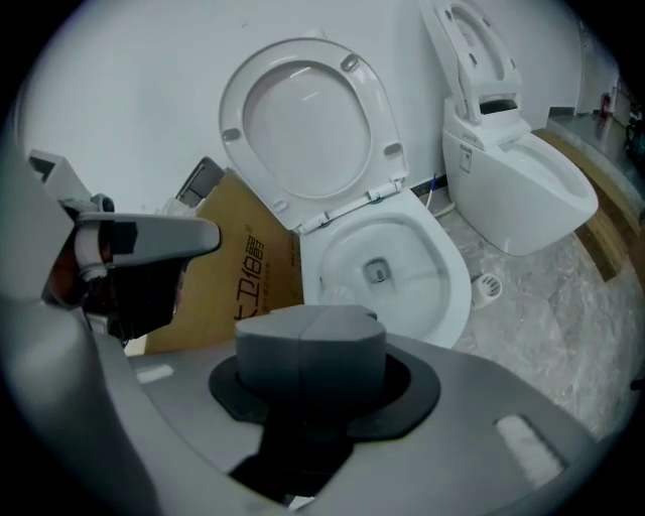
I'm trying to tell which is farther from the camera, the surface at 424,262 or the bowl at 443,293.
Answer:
surface at 424,262
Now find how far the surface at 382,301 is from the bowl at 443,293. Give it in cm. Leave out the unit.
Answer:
22.8
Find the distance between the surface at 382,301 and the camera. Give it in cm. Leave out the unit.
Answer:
45.5
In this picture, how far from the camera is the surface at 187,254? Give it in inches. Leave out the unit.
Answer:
3.2
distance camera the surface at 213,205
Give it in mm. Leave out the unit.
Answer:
398
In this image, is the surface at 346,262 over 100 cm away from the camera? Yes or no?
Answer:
No
